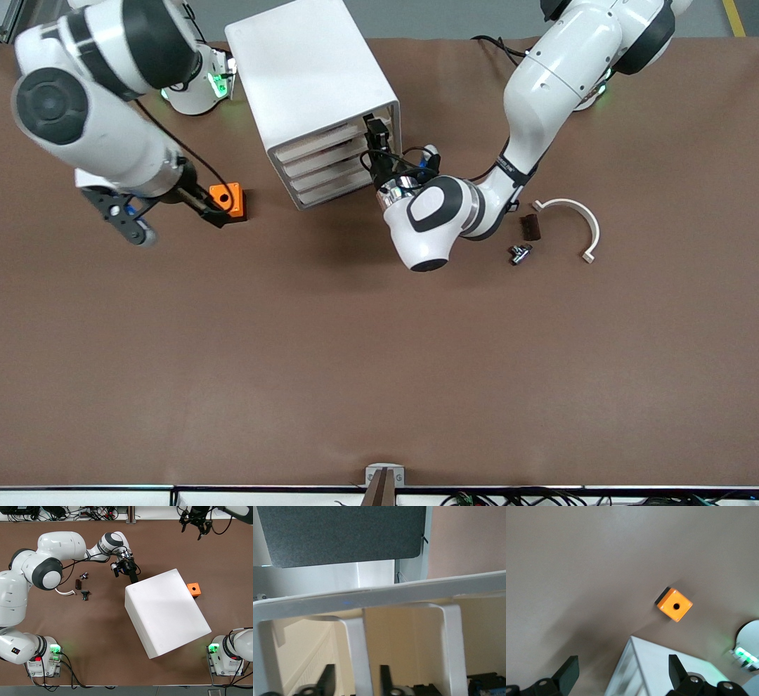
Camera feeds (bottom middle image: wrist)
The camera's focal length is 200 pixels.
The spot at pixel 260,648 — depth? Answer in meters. It's about 0.122 meters away.
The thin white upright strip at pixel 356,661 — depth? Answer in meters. It's about 0.134 meters away.
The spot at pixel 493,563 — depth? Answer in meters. It's about 0.334 meters away.
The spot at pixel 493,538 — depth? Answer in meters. It's about 0.329 meters away.
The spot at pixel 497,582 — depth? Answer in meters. It's about 0.138 meters away.
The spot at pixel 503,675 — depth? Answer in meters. It's about 0.199 meters away.
